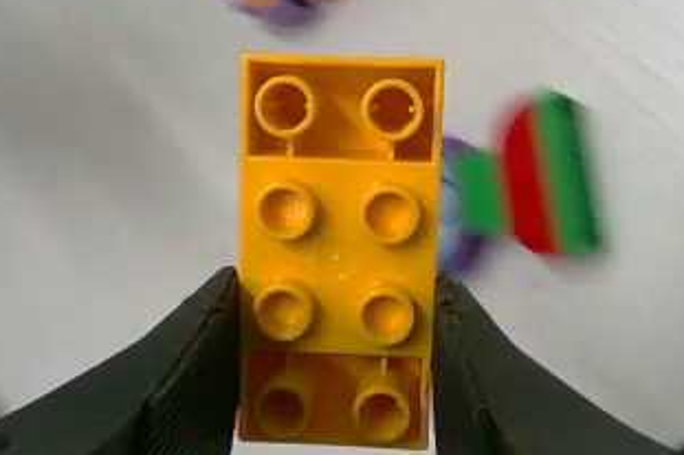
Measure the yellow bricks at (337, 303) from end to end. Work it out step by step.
Physical span ≈ 6.3 cm
Endpoints: (335, 445), (343, 59)
Apparent span = √((343 − 335)² + (445 − 59)²) = 386 px
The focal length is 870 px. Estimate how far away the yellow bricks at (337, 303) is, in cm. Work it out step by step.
Distance from the camera = focal length × physical span / apparent span = 870 × 6.3 / 386 = 14.2 cm
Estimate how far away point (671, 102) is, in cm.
34.1
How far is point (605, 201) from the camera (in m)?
0.353
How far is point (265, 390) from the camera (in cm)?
13.6
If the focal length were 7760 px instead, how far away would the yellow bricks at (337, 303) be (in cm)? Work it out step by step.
Distance from the camera = focal length × physical span / apparent span = 7760 × 6.3 / 386 = 126.7 cm
